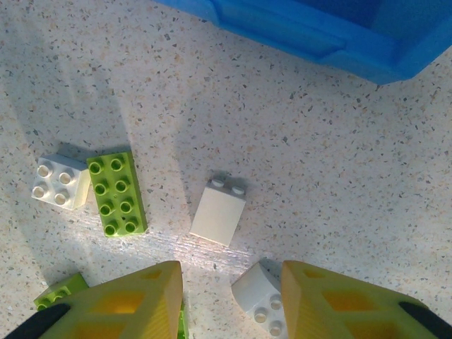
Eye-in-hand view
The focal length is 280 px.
If a robot sorting these two by position mixed up its rule and ordered them left-to-right instead of right-to-left, which comes first, the long green brick @ 111,171 or the half-hidden white brick @ 220,208? the long green brick
Reading the picture like a line of English text, which of the half-hidden white brick @ 220,208 or the small white brick @ 61,180 would you reach first? the small white brick
Hand placement for shoving the long green brick @ 111,171 toward the gripper: right or left side of it, from the camera's view? left
